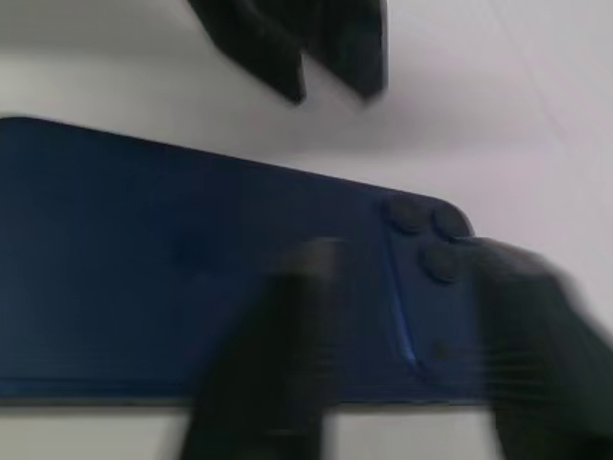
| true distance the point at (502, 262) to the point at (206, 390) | 4.6 centimeters. |
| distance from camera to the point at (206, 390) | 6.8 centimeters. |
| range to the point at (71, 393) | 12.8 centimeters. |
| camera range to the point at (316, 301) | 8.0 centimeters. |
